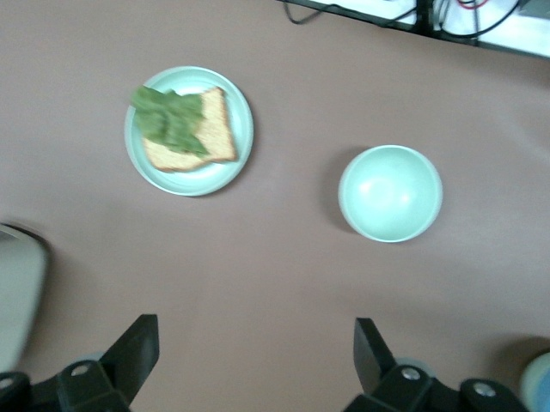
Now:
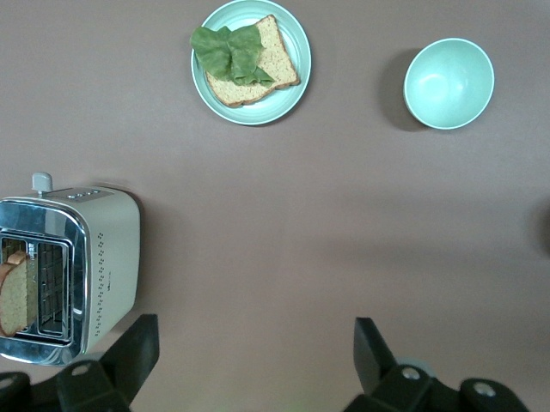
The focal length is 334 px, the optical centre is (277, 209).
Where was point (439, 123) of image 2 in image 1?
[379, 233]
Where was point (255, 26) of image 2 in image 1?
[200, 95]
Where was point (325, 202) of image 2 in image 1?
[245, 291]
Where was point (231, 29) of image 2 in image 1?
[179, 93]
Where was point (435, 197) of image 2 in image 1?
[368, 311]
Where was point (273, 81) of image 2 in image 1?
[207, 153]
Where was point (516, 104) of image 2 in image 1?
[468, 225]
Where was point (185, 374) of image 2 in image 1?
out of view
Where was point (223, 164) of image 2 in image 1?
[144, 228]
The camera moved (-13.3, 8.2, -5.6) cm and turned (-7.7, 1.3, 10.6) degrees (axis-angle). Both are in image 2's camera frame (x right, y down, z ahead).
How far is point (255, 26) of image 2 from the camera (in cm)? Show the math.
Match in image 1: (200, 95)
Lens distortion: small
Corrected for the turn = (200, 95) rotated by (7.7, -1.3, -10.6) degrees = (162, 60)
Disparity in x = 162 - 255 = -93 px
Pixels from centre = 162 - 277 = -115 px
Depth = (focal length * move right - pixels from centre * move ahead) / disparity = (334 * (-13.3) - (-115) * (-5.6)) / (-93) = (-4442.2 - 644) / (-93) = -5086.2 / (-93) = 54.7 cm
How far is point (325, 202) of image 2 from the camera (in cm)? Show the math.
Match in image 1: (245, 291)
Lens distortion: small
Corrected for the turn = (245, 291) rotated by (7.7, -1.3, -10.6) degrees = (249, 250)
Disparity in x = 249 - 325 = -76 px
Pixels from centre = 249 - 277 = -28 px
Depth = (focal length * move right - pixels from centre * move ahead) / disparity = (334 * (-13.3) - (-28) * (-5.6)) / (-76) = (-4442.2 - 156.8) / (-76) = -4599 / (-76) = 60.5 cm
